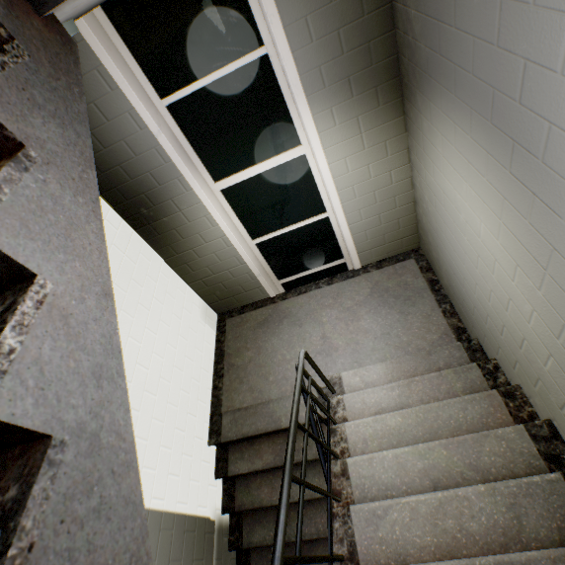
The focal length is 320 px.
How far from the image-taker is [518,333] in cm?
203

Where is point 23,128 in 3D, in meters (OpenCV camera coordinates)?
(-0.66, -0.39, 0.81)

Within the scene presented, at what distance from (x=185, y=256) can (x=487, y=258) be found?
3127 millimetres

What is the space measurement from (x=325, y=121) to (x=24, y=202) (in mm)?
2637

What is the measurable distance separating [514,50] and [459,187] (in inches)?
40.8

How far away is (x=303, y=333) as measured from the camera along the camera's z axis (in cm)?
396

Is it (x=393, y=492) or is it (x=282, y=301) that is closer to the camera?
(x=393, y=492)

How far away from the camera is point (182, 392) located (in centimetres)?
343

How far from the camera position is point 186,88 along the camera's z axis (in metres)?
2.72

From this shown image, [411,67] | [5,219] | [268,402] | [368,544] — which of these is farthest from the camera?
[268,402]

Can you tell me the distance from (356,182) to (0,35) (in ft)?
9.55

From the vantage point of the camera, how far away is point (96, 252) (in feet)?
2.98

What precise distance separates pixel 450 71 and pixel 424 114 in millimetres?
633

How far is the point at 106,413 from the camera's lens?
0.77 meters

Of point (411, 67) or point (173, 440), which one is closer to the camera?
point (411, 67)

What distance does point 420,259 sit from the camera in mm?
3951

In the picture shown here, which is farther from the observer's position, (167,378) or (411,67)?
(167,378)

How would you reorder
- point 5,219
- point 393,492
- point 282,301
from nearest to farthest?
point 5,219
point 393,492
point 282,301

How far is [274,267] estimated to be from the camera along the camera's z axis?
440 cm

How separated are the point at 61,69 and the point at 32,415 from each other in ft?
3.41

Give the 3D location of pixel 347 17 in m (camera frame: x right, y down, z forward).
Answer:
(0.48, -1.94, 2.31)

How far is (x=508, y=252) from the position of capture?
5.91 feet

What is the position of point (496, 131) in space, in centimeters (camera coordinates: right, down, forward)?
(104, -73, 152)
